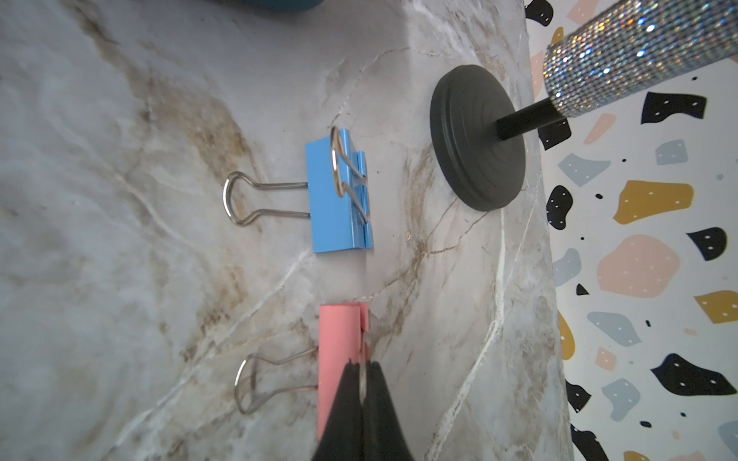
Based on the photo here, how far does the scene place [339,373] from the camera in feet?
0.346

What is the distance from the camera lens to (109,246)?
8.7cm

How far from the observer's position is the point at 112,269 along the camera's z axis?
0.087 m

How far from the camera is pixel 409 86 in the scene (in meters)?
0.184

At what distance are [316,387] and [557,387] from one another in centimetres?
26.1

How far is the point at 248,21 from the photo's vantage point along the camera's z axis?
12.4 cm

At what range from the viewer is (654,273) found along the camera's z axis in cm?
25.0

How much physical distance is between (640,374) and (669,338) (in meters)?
0.042

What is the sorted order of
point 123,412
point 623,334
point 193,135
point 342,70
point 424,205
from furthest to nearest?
point 623,334 → point 424,205 → point 342,70 → point 193,135 → point 123,412

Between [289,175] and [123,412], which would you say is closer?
[123,412]

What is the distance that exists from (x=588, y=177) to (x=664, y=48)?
0.781 feet

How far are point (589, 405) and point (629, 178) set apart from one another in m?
0.229

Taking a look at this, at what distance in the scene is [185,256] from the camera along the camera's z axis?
0.099 m

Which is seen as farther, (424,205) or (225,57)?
(424,205)

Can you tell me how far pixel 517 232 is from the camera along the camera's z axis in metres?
0.247

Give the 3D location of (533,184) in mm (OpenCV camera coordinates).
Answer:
(183, -44, 279)

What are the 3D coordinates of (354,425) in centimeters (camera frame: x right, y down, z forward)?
(-0.2, 4.7, 6.6)
